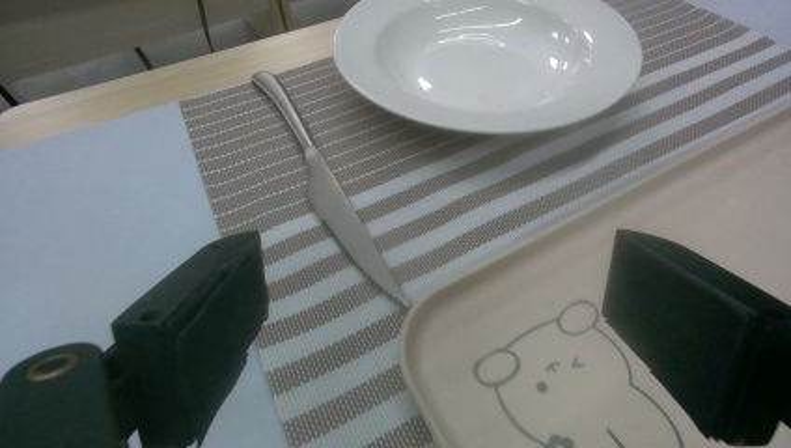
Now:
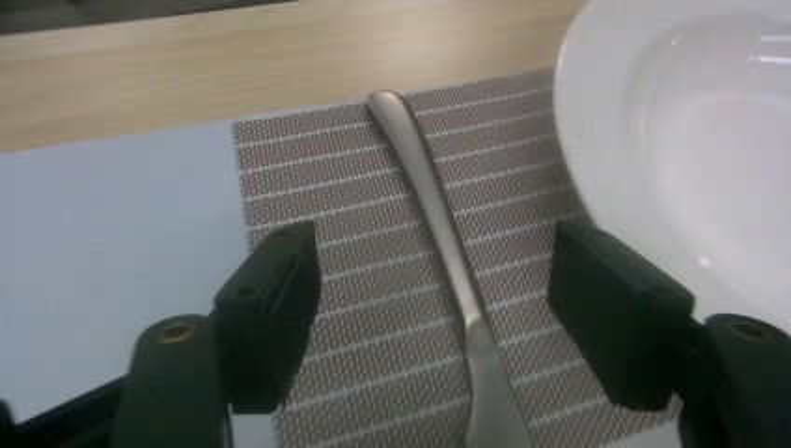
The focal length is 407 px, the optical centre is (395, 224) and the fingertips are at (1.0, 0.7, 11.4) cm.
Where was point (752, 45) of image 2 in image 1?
[438, 21]
